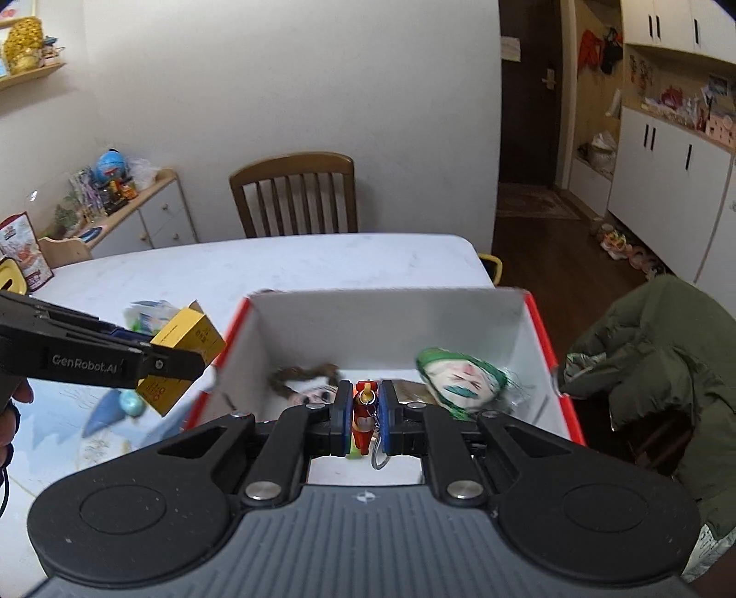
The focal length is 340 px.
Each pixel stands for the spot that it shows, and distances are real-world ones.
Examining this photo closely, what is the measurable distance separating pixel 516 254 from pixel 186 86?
1918 mm

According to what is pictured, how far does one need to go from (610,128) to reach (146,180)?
2.907 metres

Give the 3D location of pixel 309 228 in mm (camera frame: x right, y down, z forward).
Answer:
(-205, -295, 1253)

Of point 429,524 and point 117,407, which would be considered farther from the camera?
point 117,407

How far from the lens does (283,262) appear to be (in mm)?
587

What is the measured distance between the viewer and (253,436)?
0.083m

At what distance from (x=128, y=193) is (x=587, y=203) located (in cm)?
296.0

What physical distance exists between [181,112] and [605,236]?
8.065ft

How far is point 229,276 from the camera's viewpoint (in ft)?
1.873

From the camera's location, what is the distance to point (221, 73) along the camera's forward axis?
0.960 m

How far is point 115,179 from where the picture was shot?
102.1 centimetres

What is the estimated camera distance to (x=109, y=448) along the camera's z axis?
1.010ft

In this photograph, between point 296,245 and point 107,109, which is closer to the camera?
point 296,245

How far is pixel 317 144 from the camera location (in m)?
1.154

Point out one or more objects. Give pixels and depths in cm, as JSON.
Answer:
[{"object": "red keychain", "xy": [364, 414], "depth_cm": 12.3}]

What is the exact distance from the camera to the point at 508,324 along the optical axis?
0.326 metres

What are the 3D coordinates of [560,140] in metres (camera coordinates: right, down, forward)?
(1.692, -1.439, 2.377)

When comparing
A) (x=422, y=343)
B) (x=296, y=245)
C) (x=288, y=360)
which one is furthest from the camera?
(x=296, y=245)
